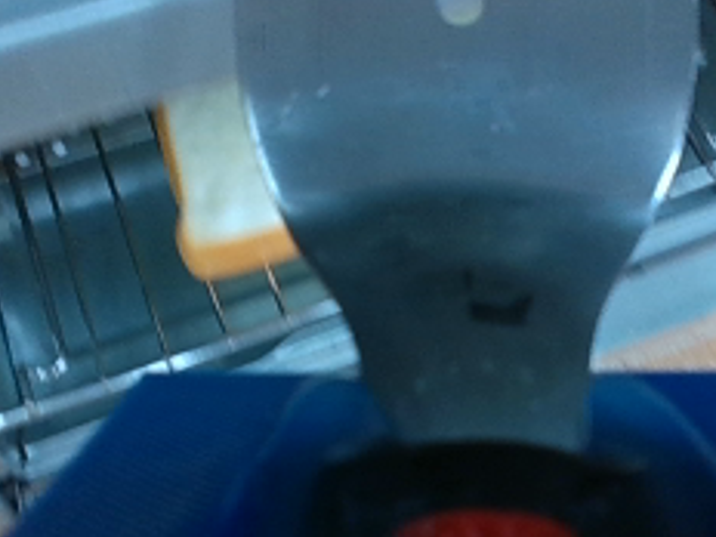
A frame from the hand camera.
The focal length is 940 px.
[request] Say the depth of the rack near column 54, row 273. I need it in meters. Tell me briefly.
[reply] Around 0.288 m.
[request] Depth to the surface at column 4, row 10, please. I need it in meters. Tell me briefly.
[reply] 0.183 m, roughly.
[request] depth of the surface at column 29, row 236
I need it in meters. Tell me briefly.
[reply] The depth is 0.295 m.
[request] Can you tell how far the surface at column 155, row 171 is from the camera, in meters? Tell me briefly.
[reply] Roughly 0.299 m.
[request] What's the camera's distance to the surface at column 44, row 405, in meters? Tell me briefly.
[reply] About 0.268 m from the camera.
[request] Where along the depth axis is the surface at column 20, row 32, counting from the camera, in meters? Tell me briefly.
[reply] It's roughly 0.183 m from the lens.
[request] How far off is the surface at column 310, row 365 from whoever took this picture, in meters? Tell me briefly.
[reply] That's 0.321 m.
